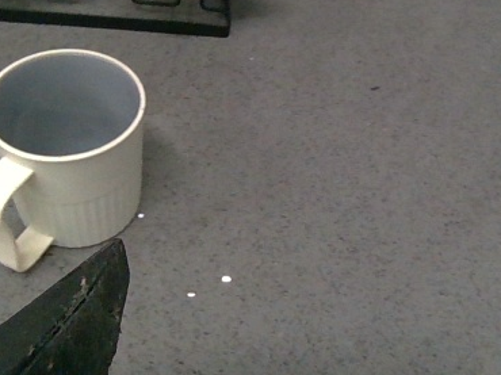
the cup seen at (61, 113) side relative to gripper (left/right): left
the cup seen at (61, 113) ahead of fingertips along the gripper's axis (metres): 0.218
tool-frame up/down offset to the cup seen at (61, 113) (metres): down by 0.087
